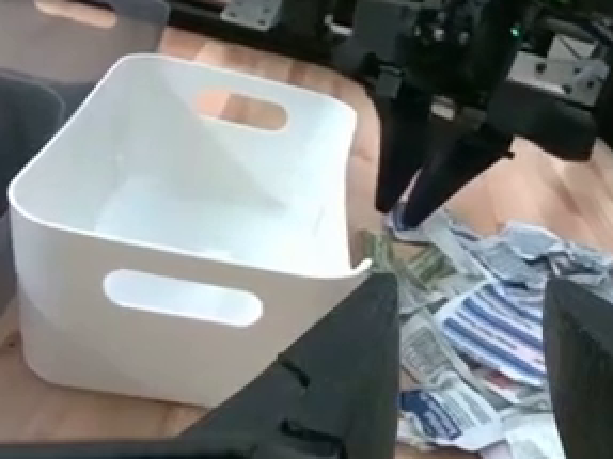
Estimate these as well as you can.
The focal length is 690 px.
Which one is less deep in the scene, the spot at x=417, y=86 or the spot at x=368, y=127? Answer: The spot at x=417, y=86.
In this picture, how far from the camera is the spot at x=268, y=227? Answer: 0.439 metres, roughly.
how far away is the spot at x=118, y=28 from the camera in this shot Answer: 0.547 metres from the camera.
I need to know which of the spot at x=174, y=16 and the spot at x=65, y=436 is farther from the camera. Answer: The spot at x=174, y=16 sits farther back.
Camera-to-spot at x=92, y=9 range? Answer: It's 0.552 metres away.
